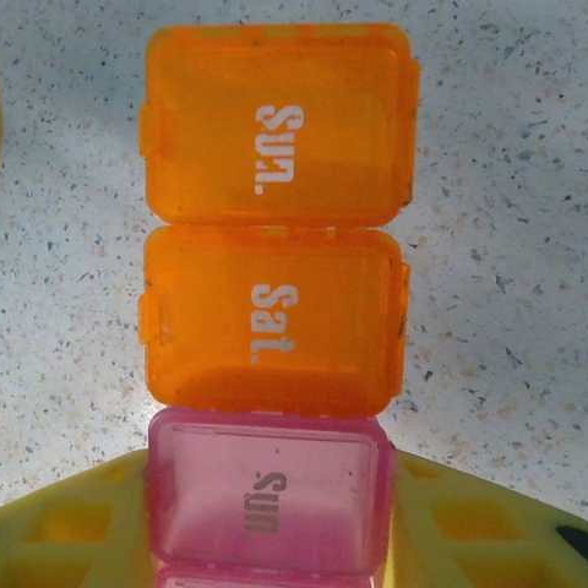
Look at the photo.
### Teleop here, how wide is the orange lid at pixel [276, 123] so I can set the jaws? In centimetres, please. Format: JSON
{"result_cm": 3}

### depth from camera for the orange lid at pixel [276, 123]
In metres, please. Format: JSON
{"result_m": 0.07}

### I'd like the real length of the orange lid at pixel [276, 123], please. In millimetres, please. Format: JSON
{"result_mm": 40}

